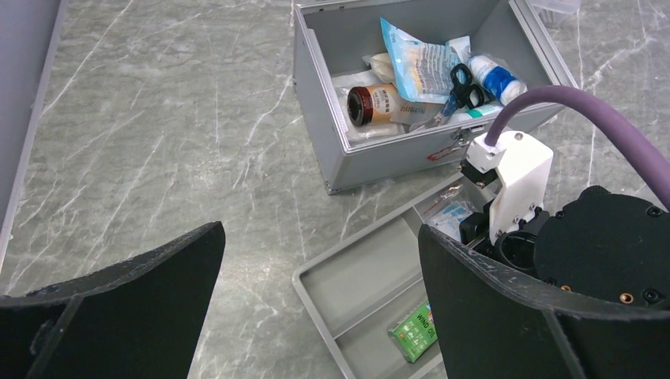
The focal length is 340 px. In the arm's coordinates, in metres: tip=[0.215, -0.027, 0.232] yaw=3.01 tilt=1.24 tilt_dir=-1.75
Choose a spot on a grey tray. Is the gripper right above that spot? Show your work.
Grey tray: pixel (359, 283)
Where the gripper would land: (296, 280)
Error right in the picture ~ 0.067 m
Error up in the picture ~ -0.001 m
Picture right, in the arm's axes = (cos(yaw), sin(yaw)) = (cos(3.01), sin(3.01)) = (-0.991, 0.131)
Picture up, in the arm's axes = (-sin(yaw), cos(yaw)) = (-0.131, -0.991)
Move = error right * picture right + error up * picture up = 0.067 * (-0.991, 0.131) + (-0.001) * (-0.131, -0.991) = (-0.066, 0.010) m
Goal = tip + move = (0.215, -0.027) + (-0.066, 0.010) = (0.149, -0.017) m
Distance to move = sqrt((-0.066)**2 + 0.010**2) = 0.067 m
Lined up (within 0.02 m)? 0.067 >= 0.02, so no
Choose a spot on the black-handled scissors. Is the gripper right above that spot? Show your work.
Black-handled scissors: pixel (466, 88)
Where the gripper would land: (296, 280)
Error right in the picture ~ 0.196 m
Error up in the picture ~ 0.233 m
Picture right, in the arm's axes = (cos(yaw), sin(yaw)) = (cos(3.01), sin(3.01)) = (-0.991, 0.131)
Picture up, in the arm's axes = (-sin(yaw), cos(yaw)) = (-0.131, -0.991)
Move = error right * picture right + error up * picture up = 0.196 * (-0.991, 0.131) + 0.233 * (-0.131, -0.991) = (-0.225, -0.205) m
Goal = tip + move = (0.215, -0.027) + (-0.225, -0.205) = (-0.010, -0.232) m
Distance to move = sqrt((-0.225)**2 + (-0.205)**2) = 0.304 m
Lined up (within 0.02 m)? 0.304 >= 0.02, so no
